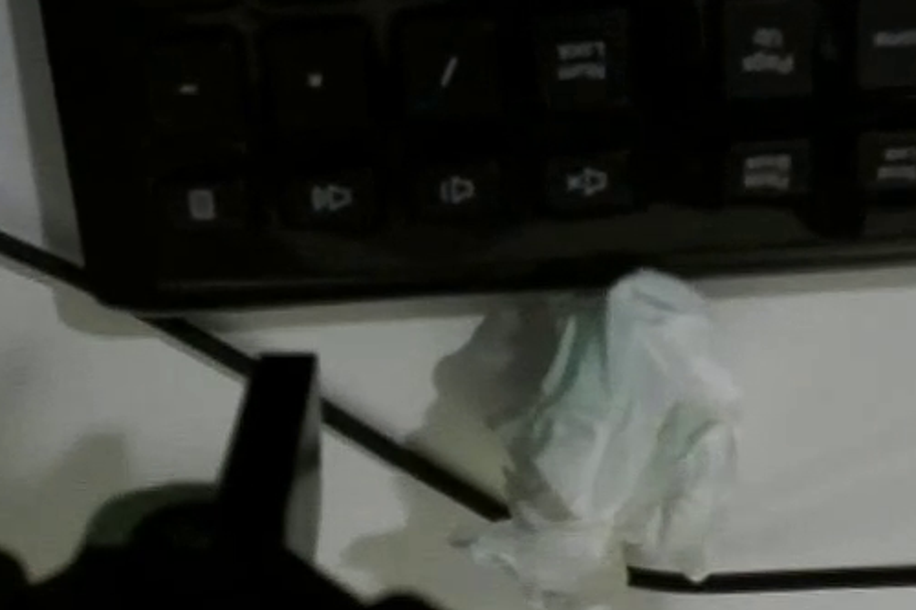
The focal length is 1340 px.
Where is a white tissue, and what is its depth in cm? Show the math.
Position in the image: (616, 433)
Edges: (601, 609), (604, 296)
Apparent size = √((604 - 601)² + (609 - 296)²) = 313 px
True size ≈ 4.9 cm
Distance = focal length · true size / apparent size = 1340 · 4.9 / 313 = 21.0 cm
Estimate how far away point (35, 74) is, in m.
0.22
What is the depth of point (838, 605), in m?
0.26
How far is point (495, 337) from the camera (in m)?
0.23
